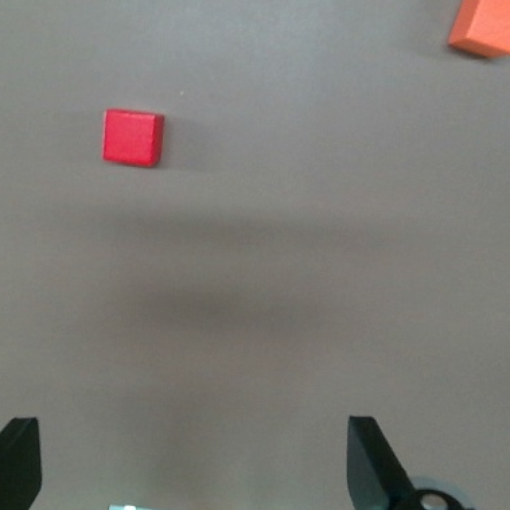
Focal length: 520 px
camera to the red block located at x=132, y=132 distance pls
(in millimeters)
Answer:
Somewhere near 498 mm.
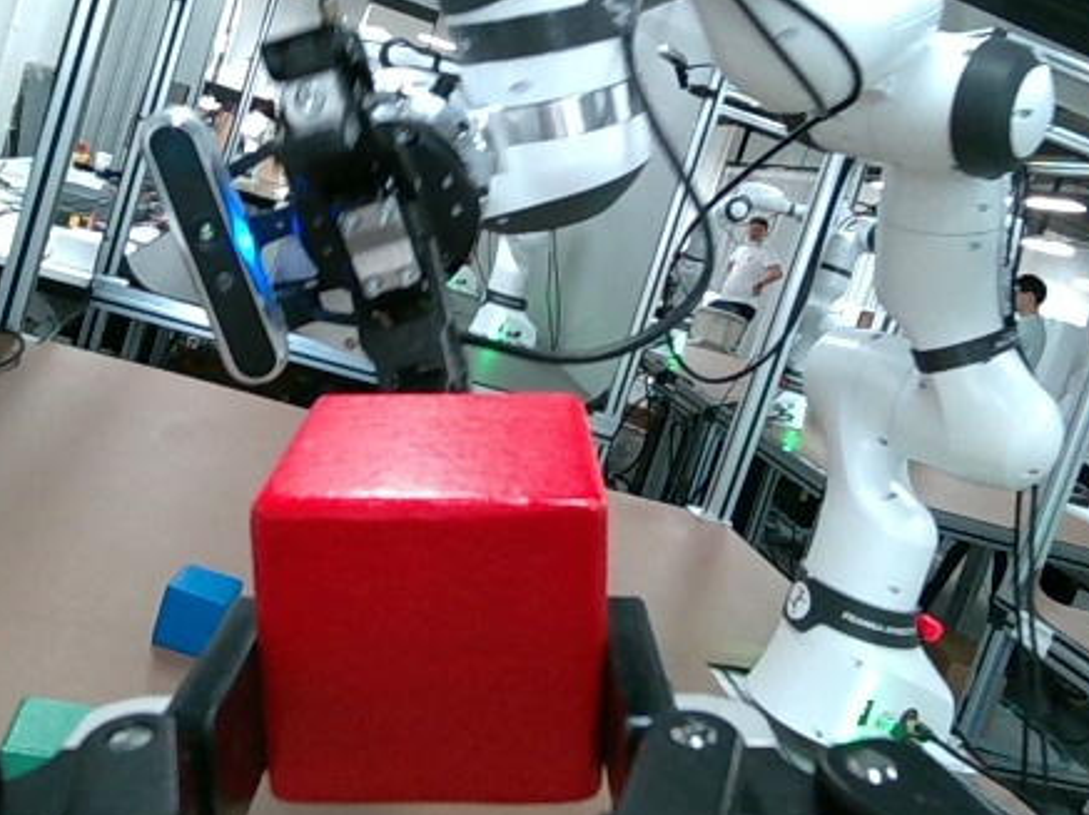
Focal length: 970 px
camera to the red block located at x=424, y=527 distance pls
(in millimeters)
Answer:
Somewhere near 135 mm.
